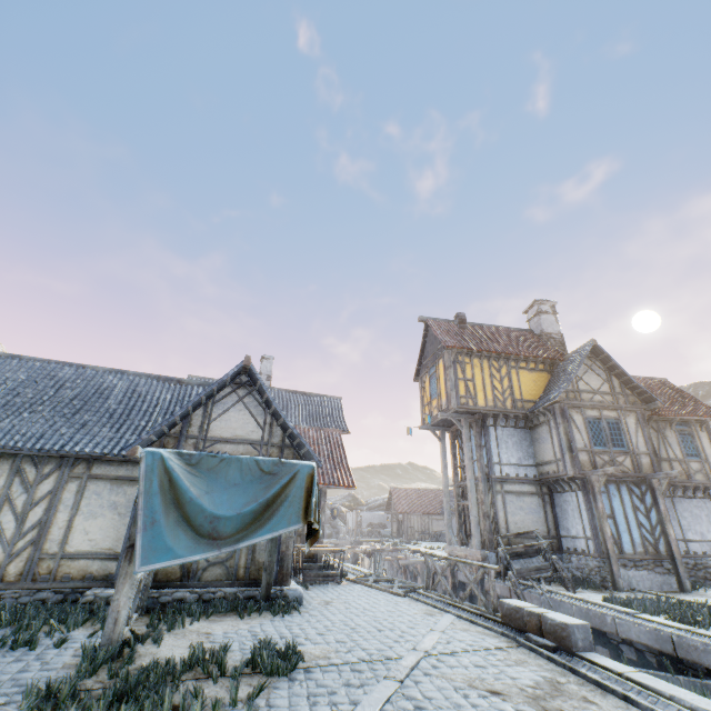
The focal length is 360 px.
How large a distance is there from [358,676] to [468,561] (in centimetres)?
497

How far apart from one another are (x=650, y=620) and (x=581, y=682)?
508 cm

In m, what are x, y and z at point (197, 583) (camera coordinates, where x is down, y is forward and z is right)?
(5.58, 8.70, -3.87)

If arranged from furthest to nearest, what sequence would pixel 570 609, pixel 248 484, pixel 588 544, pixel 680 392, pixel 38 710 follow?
pixel 680 392, pixel 588 544, pixel 570 609, pixel 248 484, pixel 38 710

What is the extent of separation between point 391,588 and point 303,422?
38.6 ft

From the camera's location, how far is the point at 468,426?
17266 millimetres

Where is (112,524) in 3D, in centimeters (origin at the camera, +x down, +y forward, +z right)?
(427, 895, -611)

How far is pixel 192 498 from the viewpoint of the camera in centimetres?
618

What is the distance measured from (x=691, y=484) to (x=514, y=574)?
10.6 metres

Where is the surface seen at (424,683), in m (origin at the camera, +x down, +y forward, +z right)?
(4.62, 5.00, 0.98)

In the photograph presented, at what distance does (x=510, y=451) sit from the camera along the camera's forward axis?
1694cm

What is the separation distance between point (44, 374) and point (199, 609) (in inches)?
340

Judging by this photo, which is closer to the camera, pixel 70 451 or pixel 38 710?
pixel 38 710

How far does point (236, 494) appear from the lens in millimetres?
6586

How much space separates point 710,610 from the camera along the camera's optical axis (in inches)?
350

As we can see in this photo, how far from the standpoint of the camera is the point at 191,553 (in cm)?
593

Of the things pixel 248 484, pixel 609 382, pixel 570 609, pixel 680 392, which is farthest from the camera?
pixel 680 392

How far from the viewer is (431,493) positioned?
46.5 m

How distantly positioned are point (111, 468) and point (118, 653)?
5058 millimetres

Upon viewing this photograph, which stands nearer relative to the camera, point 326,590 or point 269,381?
point 326,590

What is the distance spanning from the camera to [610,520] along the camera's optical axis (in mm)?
14117

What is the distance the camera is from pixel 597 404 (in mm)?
15930

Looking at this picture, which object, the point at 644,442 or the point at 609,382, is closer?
the point at 644,442
